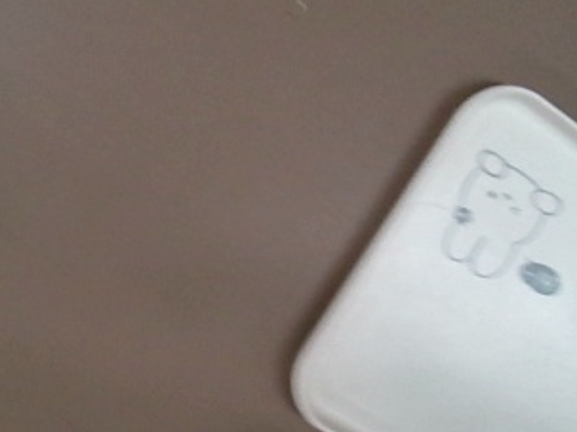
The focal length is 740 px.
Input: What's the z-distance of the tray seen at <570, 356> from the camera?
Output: Around 18.2 in.
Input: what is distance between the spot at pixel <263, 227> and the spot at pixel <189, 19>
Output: About 4.6 in, straight-line.
